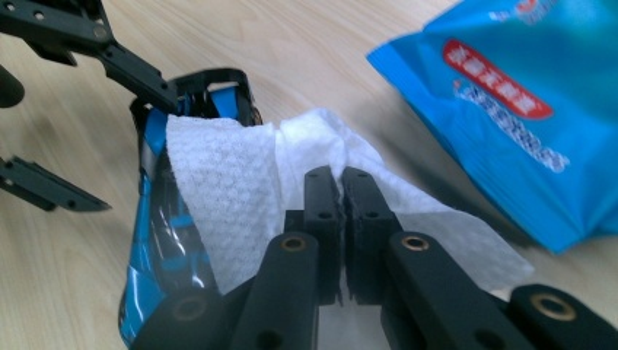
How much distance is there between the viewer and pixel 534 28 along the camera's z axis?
113 mm

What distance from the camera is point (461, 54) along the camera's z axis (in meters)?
0.131

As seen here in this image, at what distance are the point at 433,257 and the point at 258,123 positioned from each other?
0.443 ft

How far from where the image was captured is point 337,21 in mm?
224

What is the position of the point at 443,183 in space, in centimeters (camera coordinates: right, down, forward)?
(6.7, 0.4, 15.8)

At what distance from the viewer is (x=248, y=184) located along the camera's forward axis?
0.306ft

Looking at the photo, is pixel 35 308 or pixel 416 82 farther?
pixel 35 308

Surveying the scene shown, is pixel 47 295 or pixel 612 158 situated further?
pixel 47 295

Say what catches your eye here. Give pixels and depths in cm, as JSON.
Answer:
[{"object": "car", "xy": [156, 247], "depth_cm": 13.7}, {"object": "wipe", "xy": [219, 190], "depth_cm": 9.2}]

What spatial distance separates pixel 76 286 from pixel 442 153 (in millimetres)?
206

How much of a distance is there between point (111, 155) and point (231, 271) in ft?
0.517

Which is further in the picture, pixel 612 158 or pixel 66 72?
pixel 66 72

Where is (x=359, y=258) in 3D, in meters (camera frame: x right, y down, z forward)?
(0.012, 0.019, 0.072)

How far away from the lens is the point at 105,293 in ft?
0.533

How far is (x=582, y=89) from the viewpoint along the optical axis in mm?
116

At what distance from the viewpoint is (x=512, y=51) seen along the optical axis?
12.1 centimetres

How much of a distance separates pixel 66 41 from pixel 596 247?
252mm

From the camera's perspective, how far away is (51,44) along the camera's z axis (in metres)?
0.148
